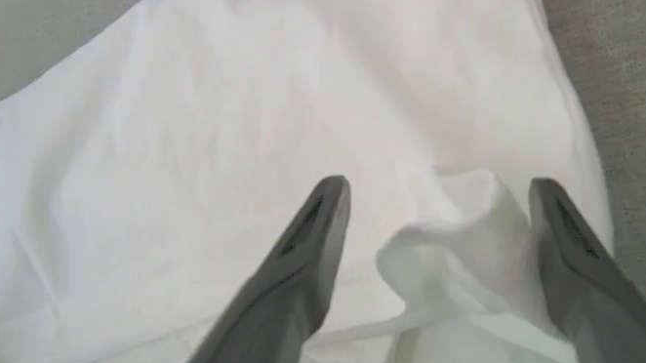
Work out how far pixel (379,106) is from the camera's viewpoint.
About 6.1 in from the camera.
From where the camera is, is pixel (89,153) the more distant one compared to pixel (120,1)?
No.
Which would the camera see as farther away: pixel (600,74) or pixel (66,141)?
Pixel (66,141).
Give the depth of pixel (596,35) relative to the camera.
Approximately 5.4 in.
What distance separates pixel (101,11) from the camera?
14.0 in or so.
